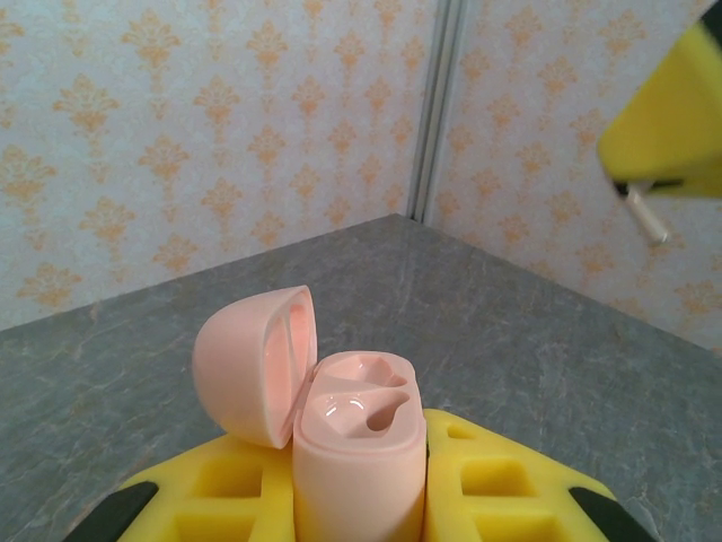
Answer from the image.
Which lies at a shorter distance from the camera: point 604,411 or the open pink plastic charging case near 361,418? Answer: The open pink plastic charging case near 361,418.
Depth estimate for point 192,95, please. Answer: Roughly 51.1 cm.
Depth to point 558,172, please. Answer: Roughly 69.4 cm.
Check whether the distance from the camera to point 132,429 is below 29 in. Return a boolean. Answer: True
